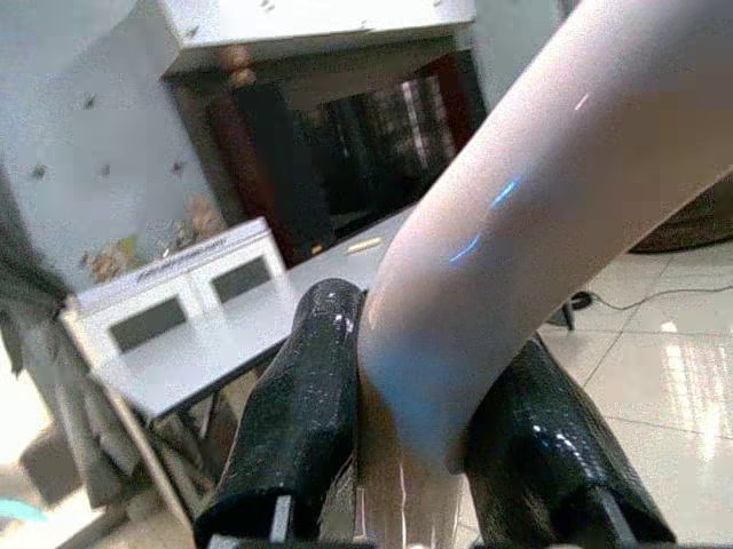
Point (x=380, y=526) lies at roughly 80 mm from the camera.
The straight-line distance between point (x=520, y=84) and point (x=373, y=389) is 47 mm.
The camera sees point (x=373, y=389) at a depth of 65 mm.
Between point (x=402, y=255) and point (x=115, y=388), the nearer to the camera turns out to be point (x=402, y=255).
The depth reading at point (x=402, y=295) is 60 mm.
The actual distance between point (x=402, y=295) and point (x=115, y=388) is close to 1132 mm.
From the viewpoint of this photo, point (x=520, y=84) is 64 mm away.
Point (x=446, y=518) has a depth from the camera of 80 mm.
